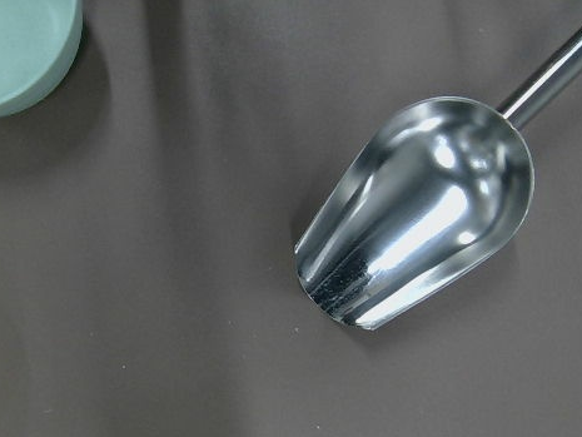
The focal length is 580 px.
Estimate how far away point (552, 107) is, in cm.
36.5
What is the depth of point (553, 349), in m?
0.357
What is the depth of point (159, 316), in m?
0.377
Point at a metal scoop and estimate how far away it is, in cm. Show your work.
Pixel: (418, 210)
Opposite edges: (430, 99), (530, 205)
Apparent size = √((530 - 430)² + (205 - 99)²) = 146 px
Actual size ≈ 8.2 cm
Distance = focal length · actual size / apparent size = 580 · 8.2 / 146 = 32.6 cm
